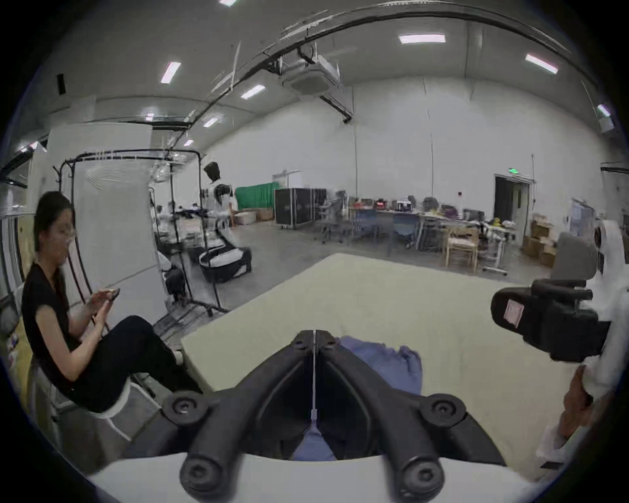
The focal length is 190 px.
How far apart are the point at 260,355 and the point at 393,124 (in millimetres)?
6824

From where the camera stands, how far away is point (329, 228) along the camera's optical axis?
167.95 inches

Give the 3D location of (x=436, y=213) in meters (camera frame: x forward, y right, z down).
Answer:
(3.381, 2.585, -0.831)

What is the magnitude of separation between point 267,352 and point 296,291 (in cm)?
48.4

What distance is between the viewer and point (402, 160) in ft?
16.64

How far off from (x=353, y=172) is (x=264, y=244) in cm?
410.1

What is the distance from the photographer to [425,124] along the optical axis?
4.27m

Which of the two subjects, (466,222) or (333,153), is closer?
(466,222)

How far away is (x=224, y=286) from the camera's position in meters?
2.16

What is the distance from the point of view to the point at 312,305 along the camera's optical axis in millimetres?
928

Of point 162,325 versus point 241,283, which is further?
point 241,283

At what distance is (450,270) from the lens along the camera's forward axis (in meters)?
2.45

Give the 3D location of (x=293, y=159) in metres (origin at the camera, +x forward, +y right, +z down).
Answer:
(7.311, -0.907, -3.982)

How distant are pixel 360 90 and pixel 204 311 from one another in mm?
7812

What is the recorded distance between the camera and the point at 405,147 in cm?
489.4

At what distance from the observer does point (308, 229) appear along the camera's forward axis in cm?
573.4

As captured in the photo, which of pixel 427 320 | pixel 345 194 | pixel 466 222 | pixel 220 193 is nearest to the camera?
pixel 427 320

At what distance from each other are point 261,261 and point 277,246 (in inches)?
36.82

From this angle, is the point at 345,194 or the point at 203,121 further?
the point at 203,121

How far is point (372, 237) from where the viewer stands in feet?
15.10

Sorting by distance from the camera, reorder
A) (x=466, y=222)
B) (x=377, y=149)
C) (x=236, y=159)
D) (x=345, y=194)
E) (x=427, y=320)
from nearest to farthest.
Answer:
1. (x=427, y=320)
2. (x=466, y=222)
3. (x=345, y=194)
4. (x=377, y=149)
5. (x=236, y=159)

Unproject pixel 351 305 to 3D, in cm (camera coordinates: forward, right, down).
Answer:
(91.3, 18.6, 27.1)

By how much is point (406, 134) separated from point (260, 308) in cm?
642.7
